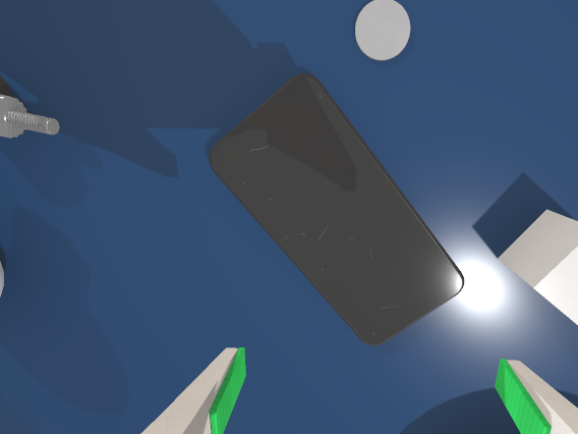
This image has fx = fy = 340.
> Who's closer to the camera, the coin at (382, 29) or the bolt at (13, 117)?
coin
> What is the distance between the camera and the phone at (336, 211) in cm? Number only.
17.4
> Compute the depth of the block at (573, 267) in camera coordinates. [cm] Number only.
13.6
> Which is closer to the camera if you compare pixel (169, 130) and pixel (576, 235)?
pixel (576, 235)
